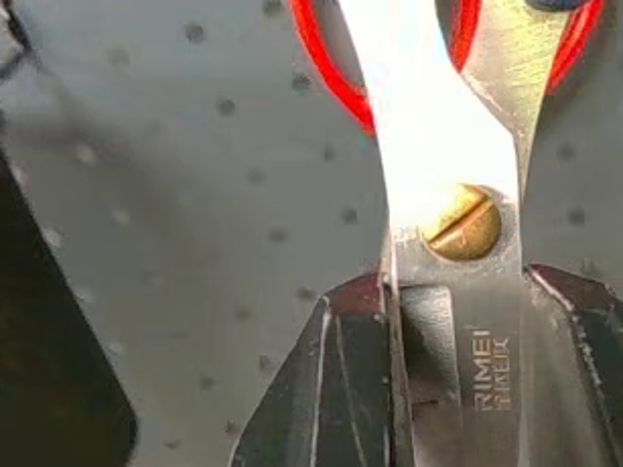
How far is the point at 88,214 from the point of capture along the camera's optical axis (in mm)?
260

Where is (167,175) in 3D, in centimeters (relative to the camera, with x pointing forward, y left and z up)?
(25.3, 4.4, 1.8)

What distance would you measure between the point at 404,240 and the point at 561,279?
0.062 feet

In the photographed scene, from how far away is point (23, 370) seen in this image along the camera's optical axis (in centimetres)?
19.5

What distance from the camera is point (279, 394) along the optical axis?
0.077 metres

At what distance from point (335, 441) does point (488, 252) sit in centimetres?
3.5

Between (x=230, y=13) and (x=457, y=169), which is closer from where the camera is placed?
(x=457, y=169)

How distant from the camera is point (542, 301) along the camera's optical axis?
0.090m

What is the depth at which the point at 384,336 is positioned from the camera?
0.262ft

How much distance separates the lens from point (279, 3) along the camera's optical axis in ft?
0.729

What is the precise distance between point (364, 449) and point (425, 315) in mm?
31

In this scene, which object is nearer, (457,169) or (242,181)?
(457,169)

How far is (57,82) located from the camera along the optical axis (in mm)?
239

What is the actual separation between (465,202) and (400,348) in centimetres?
1.9

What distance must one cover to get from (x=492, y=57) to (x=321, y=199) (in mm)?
165

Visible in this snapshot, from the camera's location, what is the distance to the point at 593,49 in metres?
0.230

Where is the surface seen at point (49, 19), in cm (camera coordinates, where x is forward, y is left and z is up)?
(23.0, 7.2, 6.0)

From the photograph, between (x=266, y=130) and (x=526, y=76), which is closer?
(x=526, y=76)

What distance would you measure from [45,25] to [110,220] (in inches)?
2.47

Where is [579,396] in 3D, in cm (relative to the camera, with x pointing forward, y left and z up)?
(7.4, -2.5, -1.5)

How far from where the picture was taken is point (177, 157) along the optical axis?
25.0cm
